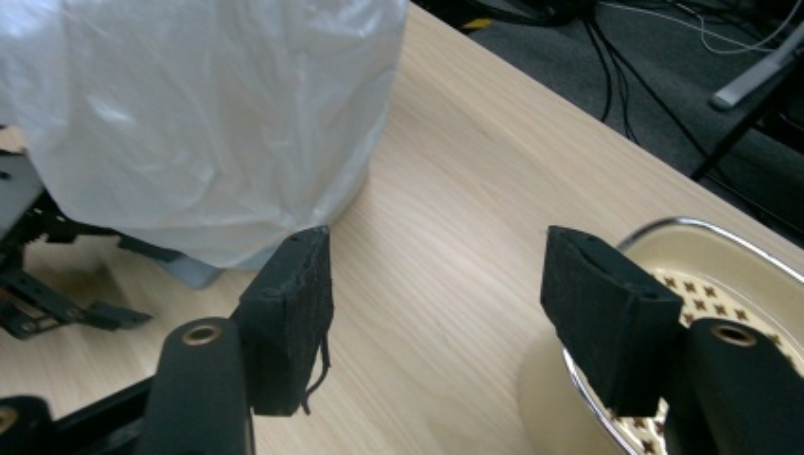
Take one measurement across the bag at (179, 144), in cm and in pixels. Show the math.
True size ≈ 18.3 cm
Opposite edges: (29, 144), (374, 144)
Apparent size = 374 - 29 = 345 px
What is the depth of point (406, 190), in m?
0.40
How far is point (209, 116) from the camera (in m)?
0.19
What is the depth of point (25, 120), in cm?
16.5
